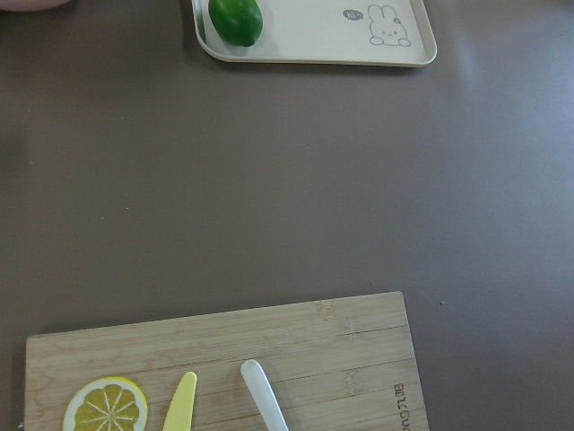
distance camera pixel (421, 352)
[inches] 16.4in
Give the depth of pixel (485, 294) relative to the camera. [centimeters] 46.0cm
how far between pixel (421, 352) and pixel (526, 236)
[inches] 8.2in
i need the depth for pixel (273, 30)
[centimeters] 48.2cm
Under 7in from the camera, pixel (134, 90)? no
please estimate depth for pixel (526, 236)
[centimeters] 50.2cm
